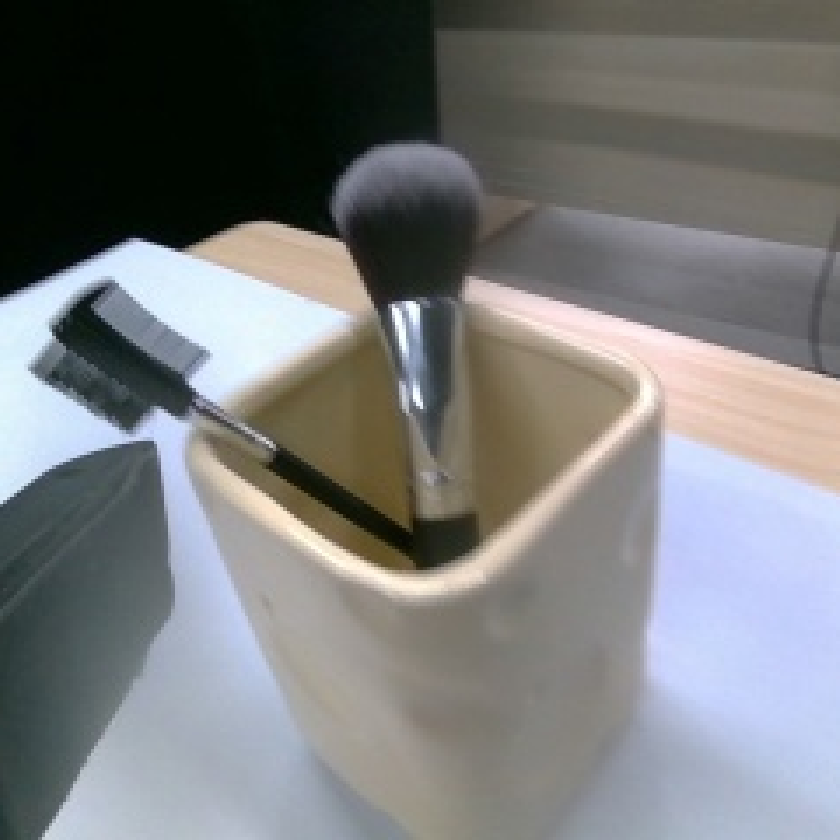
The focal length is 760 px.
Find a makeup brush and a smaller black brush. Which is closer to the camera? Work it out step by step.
Makeup brush: at (404, 204), depth ≈ 17.2 cm
Smaller black brush: at (120, 358), depth ≈ 14.4 cm
Compare the depths: 14.4 < 17.2
Closer: smaller black brush
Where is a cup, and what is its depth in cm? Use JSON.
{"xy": [460, 666], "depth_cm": 13.2}
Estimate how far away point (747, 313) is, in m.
1.486
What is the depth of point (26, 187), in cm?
84.5
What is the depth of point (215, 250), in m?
0.571
